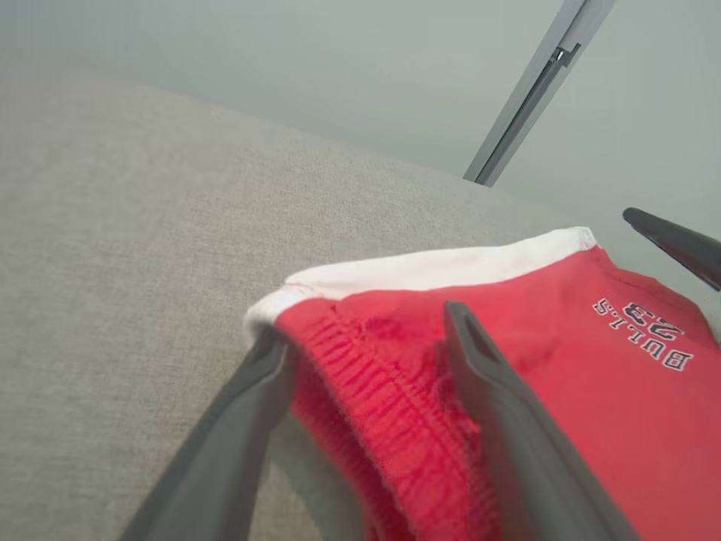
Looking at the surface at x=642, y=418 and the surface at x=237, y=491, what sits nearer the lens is the surface at x=237, y=491.
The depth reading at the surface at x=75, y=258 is 14.9 cm.
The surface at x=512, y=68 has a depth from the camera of 57.4 cm.
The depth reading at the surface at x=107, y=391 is 11.8 cm.
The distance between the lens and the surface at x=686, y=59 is 56.8 cm.
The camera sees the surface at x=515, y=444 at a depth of 6.3 cm.
